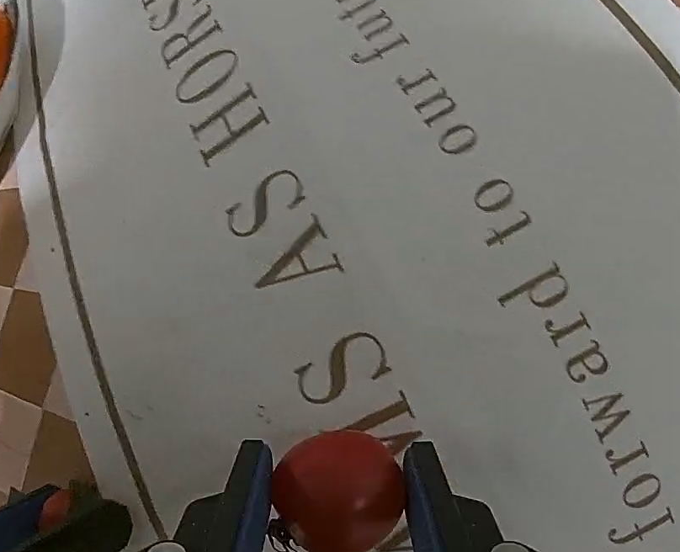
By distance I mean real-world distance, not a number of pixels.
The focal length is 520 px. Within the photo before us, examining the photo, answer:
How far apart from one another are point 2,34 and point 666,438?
1.015ft

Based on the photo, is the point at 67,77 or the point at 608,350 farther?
the point at 67,77

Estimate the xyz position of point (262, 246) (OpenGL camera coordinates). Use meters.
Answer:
(-0.024, 0.010, -0.164)

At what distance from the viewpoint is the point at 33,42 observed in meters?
0.242

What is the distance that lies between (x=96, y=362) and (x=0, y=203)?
11.4cm

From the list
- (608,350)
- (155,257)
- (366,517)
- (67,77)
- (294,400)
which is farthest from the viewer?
(67,77)

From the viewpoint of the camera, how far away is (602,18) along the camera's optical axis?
0.140 meters

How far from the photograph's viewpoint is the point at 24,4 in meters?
0.258

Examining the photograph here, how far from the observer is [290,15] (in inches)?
7.05

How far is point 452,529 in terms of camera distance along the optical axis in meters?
0.082

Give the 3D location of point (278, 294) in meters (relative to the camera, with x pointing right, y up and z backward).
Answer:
(-0.019, -0.005, -0.160)

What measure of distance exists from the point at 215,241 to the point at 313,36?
0.268 ft

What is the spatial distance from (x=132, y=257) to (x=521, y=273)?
135 millimetres

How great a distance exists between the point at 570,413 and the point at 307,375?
76 millimetres

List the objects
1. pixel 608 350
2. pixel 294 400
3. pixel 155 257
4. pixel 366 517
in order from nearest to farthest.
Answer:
pixel 366 517
pixel 608 350
pixel 294 400
pixel 155 257

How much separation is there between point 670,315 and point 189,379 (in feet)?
0.489

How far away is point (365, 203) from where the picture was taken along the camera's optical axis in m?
0.155

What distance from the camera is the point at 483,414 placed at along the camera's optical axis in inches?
5.26

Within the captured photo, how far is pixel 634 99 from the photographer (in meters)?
0.134

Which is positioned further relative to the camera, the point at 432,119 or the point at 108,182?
the point at 108,182

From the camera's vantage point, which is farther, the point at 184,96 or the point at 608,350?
the point at 184,96

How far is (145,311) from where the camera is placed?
0.578 ft

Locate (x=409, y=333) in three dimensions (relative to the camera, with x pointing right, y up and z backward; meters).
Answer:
(0.019, -0.016, -0.144)
